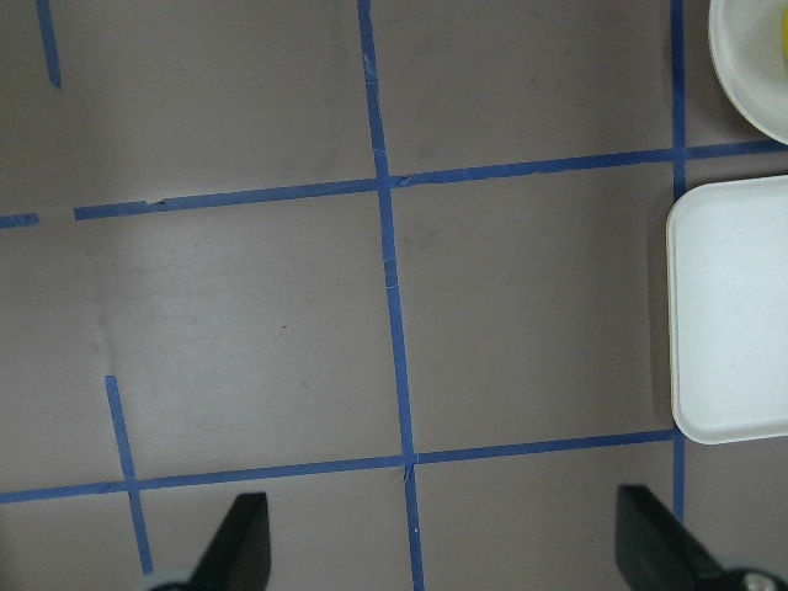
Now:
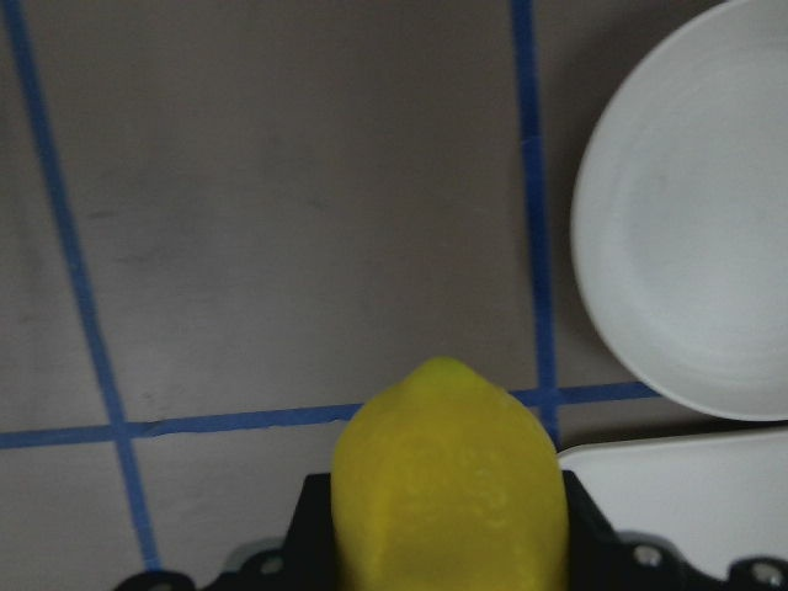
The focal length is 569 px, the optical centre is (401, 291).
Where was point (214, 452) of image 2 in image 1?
[448, 198]
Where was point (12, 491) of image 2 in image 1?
[299, 232]
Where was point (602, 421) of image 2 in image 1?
[717, 173]
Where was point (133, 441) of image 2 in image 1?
[391, 190]
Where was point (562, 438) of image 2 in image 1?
[687, 184]
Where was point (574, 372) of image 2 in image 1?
[699, 135]
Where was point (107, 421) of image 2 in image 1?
[375, 175]
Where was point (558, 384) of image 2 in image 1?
[687, 144]
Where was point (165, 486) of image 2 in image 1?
[411, 226]
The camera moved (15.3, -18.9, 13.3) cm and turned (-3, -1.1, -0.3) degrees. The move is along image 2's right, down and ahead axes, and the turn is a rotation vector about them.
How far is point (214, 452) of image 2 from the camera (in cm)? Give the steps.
In image 1: (448, 198)
Lens distortion: small
With the camera's turn undone = (448, 198) rotated by (3, 1.1, 0.3) degrees = (460, 167)
Parallax in y = 167 - 452 = -285 px
Pixels from centre = 167 - 291 = -124 px
Depth = (focal length · move down - pixels from centre · move ahead) / parallax = (569 · (-18.9) - (-124) · 13.3) / (-285) = (-10754.1 - (-1649.2)) / (-285) = -9104.9 / (-285) = 31.9 cm
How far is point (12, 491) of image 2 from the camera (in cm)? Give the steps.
In image 1: (299, 232)
Lens distortion: small
With the camera's turn undone = (299, 232) rotated by (3, 1.1, 0.3) degrees = (310, 201)
Parallax in x = 310 - 12 = 298 px
Pixels from centre = 310 - 401 = -91 px
Depth = (focal length · move right - pixels from centre · move ahead) / parallax = (569 · 15.3 - (-91) · 13.3) / 298 = (8705.7 - (-1210.3)) / 298 = 9916 / 298 = 33.3 cm
